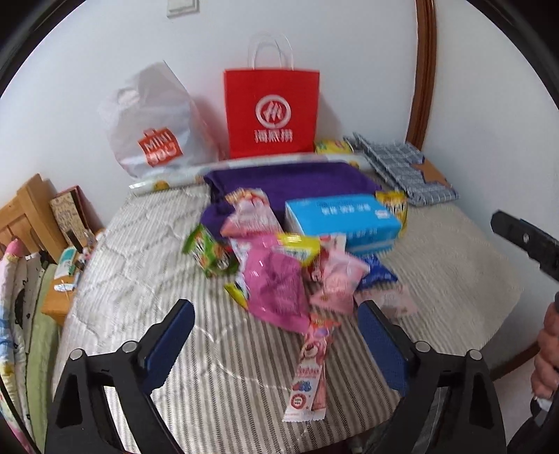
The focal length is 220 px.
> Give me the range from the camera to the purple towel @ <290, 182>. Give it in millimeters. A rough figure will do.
roughly 470 mm
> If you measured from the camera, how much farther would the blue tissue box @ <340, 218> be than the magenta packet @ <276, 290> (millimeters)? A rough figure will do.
roughly 65 mm
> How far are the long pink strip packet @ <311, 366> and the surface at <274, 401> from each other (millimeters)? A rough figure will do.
roughly 50 mm
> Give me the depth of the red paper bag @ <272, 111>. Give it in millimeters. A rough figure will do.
roughly 453 mm
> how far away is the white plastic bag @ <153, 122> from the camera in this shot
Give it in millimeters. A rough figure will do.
roughly 358 mm
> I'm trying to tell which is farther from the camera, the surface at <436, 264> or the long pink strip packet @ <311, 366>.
the surface at <436, 264>
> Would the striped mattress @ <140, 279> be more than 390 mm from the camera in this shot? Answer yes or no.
no
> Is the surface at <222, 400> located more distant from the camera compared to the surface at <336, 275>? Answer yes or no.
no
